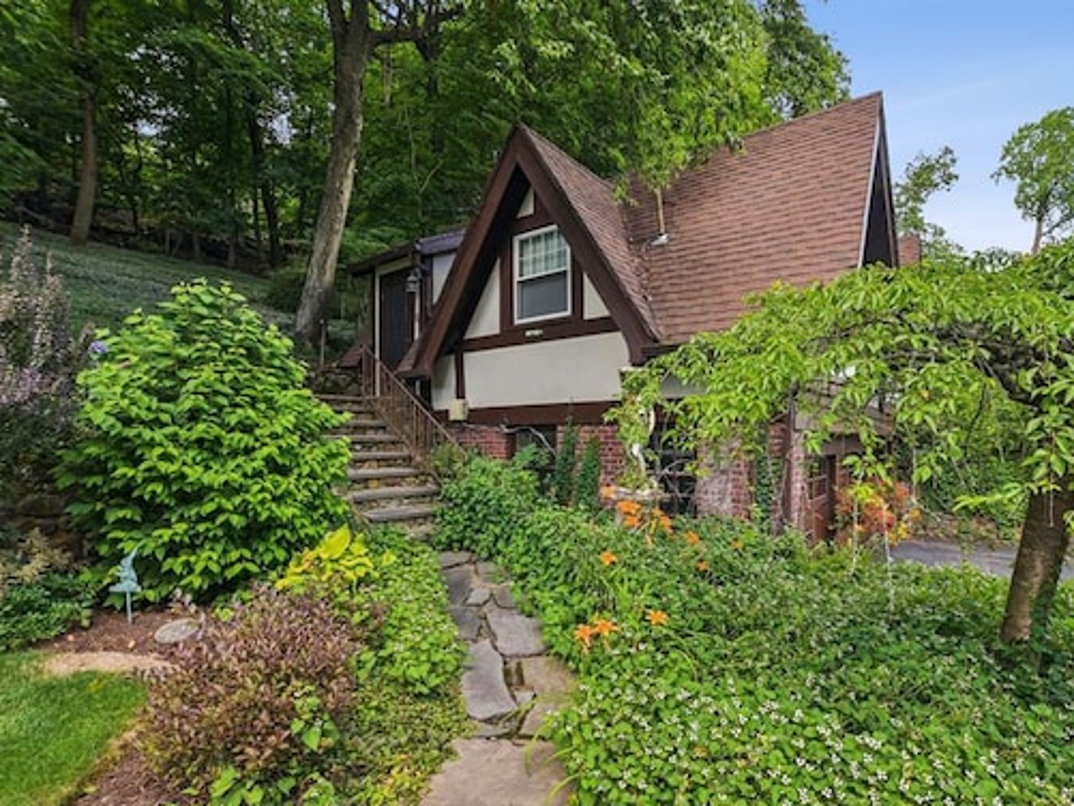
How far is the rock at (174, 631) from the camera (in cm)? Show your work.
Endpoints: (153, 637), (200, 624)
True size ~ 35.1 cm
Size in the image = sqrt((200 - 153)**2 + (637 - 624)**2) = 49 px
Focal length ~ 520 px
Distance = focal length * true size / size in the image = 520 * 35.1 / 49 = 372.5 cm
